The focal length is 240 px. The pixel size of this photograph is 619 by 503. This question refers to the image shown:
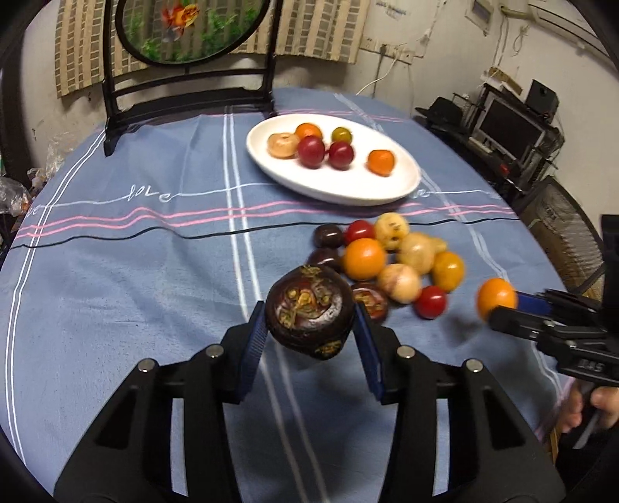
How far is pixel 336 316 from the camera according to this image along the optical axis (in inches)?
4.08

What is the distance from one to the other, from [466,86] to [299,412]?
1.86m

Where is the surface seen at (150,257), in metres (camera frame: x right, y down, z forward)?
(-0.142, 0.010, 0.179)

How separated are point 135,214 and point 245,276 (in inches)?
5.94

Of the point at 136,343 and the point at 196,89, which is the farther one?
the point at 196,89

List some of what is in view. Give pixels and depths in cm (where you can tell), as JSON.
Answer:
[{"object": "dark brown round fruit", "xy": [310, 312], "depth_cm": 10.4}, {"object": "chair", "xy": [560, 222]}]

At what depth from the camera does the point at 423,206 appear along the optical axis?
0.986 feet

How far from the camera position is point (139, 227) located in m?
0.20

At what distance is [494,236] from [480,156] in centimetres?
84.7

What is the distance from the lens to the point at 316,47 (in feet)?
2.33

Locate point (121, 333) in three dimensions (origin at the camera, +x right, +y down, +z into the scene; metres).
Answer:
(-0.150, 0.070, 0.136)

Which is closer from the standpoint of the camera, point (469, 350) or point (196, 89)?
point (469, 350)

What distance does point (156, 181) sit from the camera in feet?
0.84

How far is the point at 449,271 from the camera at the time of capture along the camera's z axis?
20.5 cm

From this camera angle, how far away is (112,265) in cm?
16.6

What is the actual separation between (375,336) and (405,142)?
464 mm

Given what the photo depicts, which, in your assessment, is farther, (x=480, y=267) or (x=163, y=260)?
(x=480, y=267)

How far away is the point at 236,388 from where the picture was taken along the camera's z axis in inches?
2.49
